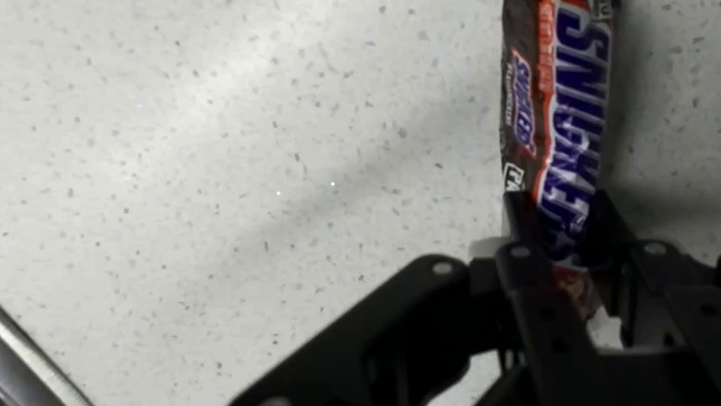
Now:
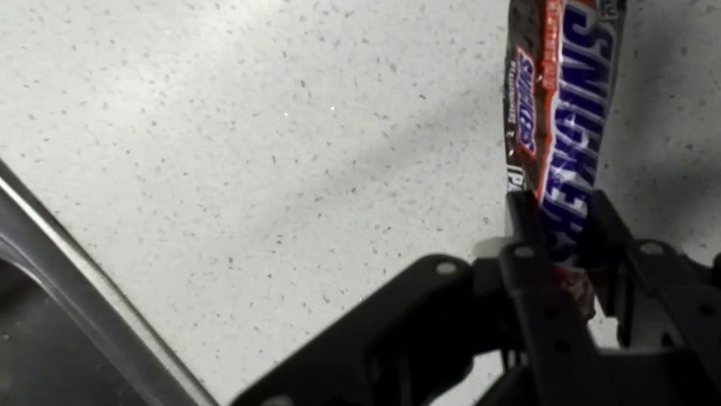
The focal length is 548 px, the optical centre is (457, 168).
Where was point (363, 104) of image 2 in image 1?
[368, 178]
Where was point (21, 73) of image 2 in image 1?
out of view
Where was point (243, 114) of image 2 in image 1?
[229, 195]
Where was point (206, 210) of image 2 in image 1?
[189, 307]
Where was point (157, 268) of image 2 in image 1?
[134, 376]
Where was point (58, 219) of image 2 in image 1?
[20, 324]
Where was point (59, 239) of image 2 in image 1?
[22, 347]
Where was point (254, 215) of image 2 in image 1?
[246, 311]
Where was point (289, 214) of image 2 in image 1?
[286, 309]
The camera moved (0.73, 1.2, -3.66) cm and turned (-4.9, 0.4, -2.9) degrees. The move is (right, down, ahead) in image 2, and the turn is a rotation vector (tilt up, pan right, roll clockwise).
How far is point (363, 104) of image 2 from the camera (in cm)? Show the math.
Match in image 1: (368, 178)
Lens distortion: small
With the camera's turn undone = (368, 178) rotated by (4.9, -0.4, 2.9) degrees = (365, 126)
Shift in y = 126 - 104 = 22 px
Pixels from centre = 126 - 168 = -42 px
Depth = (focal length * move down - pixels from centre * move ahead) / shift = (548 * 1.2 - (-42) * (-3.66)) / 22 = (657.6 - 153.72) / 22 = 503.88 / 22 = 22.9 cm
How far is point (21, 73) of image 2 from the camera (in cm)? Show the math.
Match in image 1: out of view, so can't triangulate
Estimated depth: about 26.1 cm
